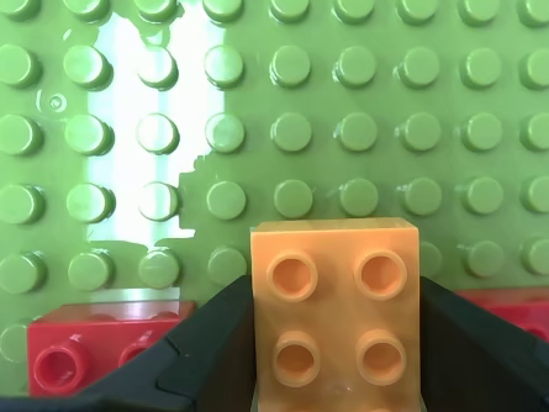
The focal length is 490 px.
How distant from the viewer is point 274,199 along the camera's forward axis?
0.119 metres

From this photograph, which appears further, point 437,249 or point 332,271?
point 437,249

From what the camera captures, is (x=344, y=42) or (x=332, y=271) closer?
(x=332, y=271)

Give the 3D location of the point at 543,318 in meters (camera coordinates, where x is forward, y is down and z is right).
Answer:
(0.104, 0.025, 0.059)

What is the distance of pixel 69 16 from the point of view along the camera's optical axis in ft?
0.387

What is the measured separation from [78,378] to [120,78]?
6.8 cm

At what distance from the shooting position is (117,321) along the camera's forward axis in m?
0.103

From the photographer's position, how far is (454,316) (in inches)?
3.22

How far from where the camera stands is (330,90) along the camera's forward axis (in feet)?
0.396

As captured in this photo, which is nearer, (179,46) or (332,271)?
(332,271)

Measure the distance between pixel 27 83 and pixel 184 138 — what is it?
0.038 m

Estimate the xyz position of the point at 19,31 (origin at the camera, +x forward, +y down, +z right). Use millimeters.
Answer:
(117, -41, -60)

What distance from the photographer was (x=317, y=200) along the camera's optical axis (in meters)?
0.121

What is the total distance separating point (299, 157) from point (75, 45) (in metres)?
0.060

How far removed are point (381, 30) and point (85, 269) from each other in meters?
0.093

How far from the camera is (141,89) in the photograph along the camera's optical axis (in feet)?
0.390

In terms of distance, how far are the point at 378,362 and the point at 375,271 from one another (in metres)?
0.018

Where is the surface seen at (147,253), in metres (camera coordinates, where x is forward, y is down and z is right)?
(0.119, 0.011, -0.031)

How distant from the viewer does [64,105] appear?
0.388 feet

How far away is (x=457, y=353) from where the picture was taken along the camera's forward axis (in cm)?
7.8

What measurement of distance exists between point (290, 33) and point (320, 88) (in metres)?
0.015
